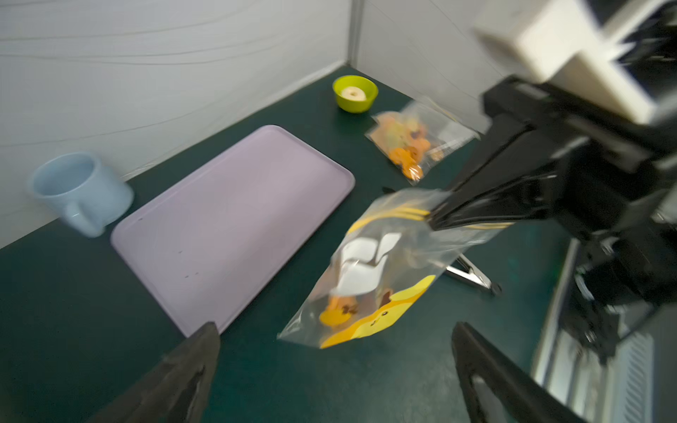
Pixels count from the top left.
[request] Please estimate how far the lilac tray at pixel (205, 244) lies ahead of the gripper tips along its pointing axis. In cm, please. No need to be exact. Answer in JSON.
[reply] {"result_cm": 27}
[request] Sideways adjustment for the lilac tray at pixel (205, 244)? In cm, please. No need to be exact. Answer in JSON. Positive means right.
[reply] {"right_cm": -22}
